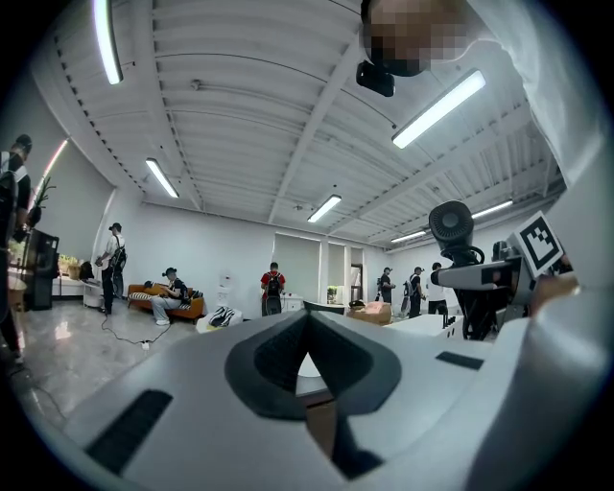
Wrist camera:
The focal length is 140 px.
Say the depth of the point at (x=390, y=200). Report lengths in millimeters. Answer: 2463 mm.
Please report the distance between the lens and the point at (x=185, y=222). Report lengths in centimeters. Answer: Depth: 312.3 cm.
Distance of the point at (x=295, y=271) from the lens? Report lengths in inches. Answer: Roughly 155.8 in from the viewpoint.
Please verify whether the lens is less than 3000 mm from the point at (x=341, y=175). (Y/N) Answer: Y
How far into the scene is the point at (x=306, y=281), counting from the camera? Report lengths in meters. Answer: Looks like 4.023 m.
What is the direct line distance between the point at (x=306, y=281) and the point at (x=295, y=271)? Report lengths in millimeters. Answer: The distance is about 437 mm.
